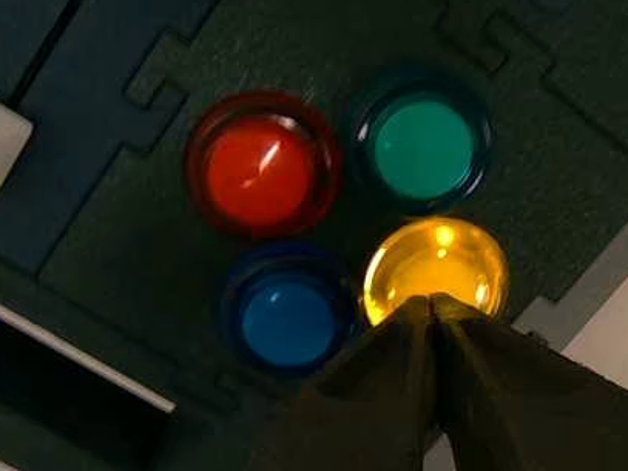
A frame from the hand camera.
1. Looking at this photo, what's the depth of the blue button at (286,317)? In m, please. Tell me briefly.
0.146 metres or so.
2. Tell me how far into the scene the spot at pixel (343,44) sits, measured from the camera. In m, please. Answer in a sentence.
I'd estimate 0.138 metres.
